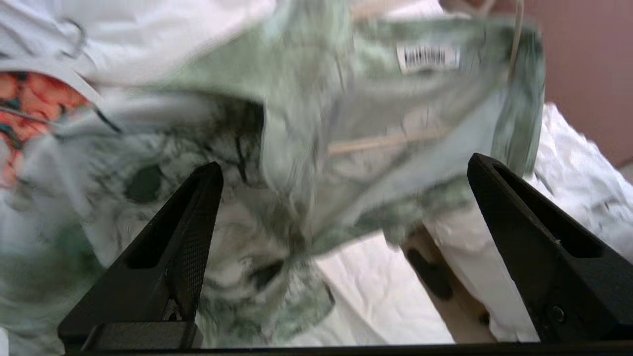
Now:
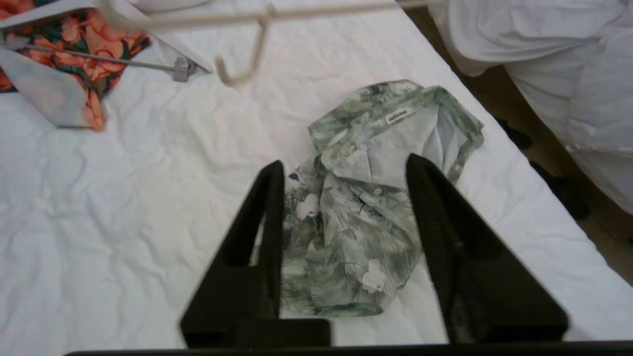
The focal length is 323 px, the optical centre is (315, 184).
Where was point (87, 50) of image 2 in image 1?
[19, 108]
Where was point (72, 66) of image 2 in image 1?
[0, 122]
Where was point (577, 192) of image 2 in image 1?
[444, 277]
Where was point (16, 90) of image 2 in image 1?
out of view
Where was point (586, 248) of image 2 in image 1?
[439, 327]
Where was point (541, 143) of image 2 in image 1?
[420, 234]
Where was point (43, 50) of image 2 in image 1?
out of view
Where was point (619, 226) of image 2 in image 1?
[472, 307]
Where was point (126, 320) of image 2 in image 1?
out of view
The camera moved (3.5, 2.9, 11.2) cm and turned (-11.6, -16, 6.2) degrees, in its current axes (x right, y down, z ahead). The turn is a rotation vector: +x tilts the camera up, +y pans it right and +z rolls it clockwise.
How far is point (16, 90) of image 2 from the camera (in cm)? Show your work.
Same point in image 1: out of view, so can't triangulate
Depth ≈ 60.0 cm
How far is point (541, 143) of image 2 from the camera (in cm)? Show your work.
Same point in image 1: (420, 234)
Lens distortion: small
Corrected for the turn = (420, 234) rotated by (11.6, 16, -6.2) degrees = (534, 152)
Shift in y = 152 − 143 = 9 px, too small to triangulate
Depth ≈ 128.6 cm
